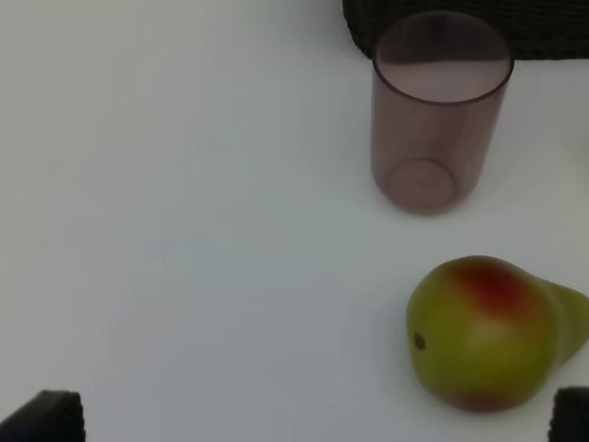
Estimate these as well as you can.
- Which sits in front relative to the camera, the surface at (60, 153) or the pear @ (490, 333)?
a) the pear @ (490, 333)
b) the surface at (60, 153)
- a
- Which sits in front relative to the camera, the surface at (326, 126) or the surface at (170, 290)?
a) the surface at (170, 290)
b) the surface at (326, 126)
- a
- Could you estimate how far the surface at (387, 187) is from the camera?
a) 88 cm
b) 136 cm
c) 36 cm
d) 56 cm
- c
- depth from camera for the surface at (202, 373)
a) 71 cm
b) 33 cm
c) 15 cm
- b
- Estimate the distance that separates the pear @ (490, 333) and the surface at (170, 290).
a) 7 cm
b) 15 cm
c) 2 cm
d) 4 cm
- b
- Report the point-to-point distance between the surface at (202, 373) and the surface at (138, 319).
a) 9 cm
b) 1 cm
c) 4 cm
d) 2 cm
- c
